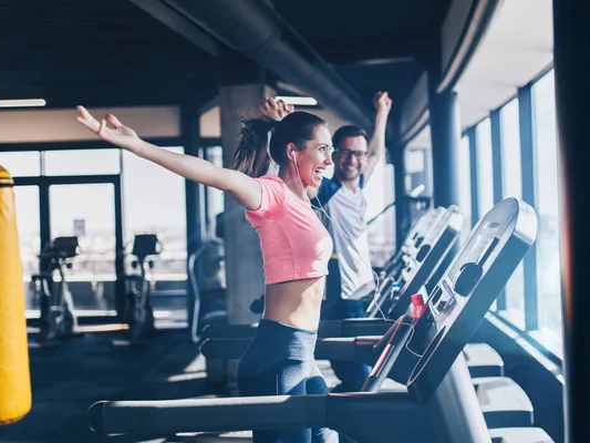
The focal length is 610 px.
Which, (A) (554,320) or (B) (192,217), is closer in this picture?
(A) (554,320)

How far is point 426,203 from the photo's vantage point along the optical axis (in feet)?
15.7

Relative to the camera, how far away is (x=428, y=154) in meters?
5.66

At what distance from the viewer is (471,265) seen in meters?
1.11

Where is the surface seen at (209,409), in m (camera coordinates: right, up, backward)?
(-0.16, -0.36, -1.17)

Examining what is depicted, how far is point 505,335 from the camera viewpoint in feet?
15.0

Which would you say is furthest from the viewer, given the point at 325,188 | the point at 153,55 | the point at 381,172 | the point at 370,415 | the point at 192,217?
the point at 192,217

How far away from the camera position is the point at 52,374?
5.74 m

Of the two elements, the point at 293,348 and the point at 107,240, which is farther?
the point at 107,240

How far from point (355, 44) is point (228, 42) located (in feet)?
5.50

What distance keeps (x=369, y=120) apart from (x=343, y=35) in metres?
2.31

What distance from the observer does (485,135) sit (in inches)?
230

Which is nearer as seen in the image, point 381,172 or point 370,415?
point 370,415

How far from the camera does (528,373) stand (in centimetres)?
378

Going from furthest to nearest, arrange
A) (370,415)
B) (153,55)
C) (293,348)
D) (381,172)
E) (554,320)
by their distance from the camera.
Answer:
(153,55) → (554,320) → (381,172) → (293,348) → (370,415)

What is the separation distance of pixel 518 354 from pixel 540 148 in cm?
146

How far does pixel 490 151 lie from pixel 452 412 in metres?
4.76

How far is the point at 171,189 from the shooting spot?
3340 millimetres

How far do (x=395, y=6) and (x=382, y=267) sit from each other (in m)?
2.22

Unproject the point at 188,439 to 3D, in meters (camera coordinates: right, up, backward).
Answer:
(-0.43, -0.88, -2.49)

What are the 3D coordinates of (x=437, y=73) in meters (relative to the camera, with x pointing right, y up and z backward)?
(1.10, 1.14, -4.70)

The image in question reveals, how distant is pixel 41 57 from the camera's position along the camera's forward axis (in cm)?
554

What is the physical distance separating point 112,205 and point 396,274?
14.6 feet
